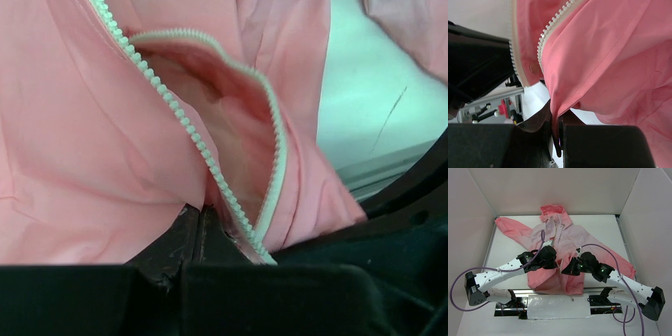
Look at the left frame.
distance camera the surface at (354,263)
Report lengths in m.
About 0.162 meters
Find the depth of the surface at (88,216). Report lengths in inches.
About 8.1 inches
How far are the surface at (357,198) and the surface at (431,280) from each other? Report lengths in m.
About 0.308 meters
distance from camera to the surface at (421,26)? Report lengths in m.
About 0.395 meters
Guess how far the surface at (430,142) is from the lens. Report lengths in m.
About 0.483 meters
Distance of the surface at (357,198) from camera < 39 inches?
Yep
